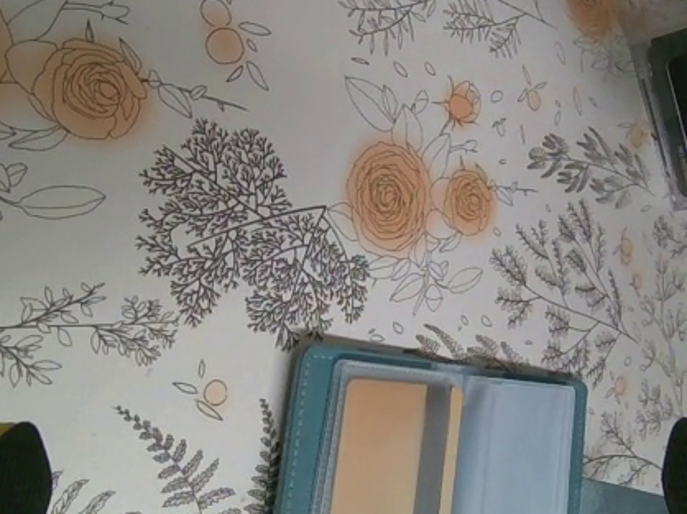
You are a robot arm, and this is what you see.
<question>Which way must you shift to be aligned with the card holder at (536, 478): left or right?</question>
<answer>right</answer>
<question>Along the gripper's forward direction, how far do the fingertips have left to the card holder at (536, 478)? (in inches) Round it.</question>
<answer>5</answer>
